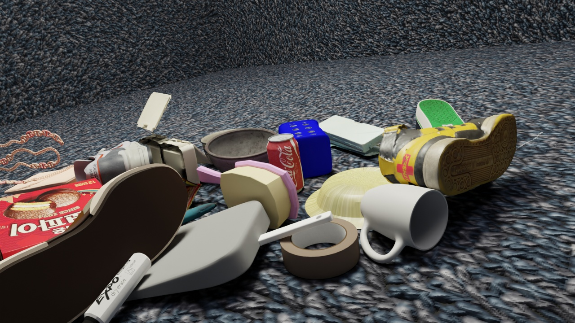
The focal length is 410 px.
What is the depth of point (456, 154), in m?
0.541
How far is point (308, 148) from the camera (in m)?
0.754
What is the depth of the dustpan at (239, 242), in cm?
51.3
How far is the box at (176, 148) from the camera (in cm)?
80.6
